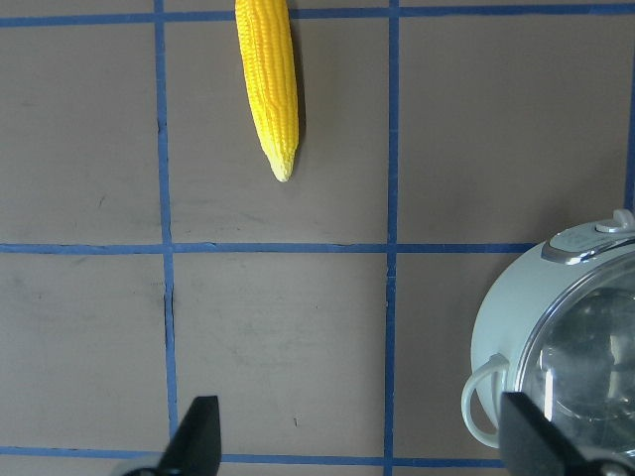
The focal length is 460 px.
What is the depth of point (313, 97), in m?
0.475
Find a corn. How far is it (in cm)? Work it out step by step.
Pixel: (269, 84)
Opposite edges: (247, 92), (298, 86)
Size in pixels = √((298 − 247)² + (92 − 86)²) = 51 px
Real size ≈ 4.9 cm
Distance from the camera = focal length × real size ÷ size in pixels = 460 × 4.9 ÷ 51 = 44.2 cm
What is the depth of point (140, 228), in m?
0.496
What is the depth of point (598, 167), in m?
0.466
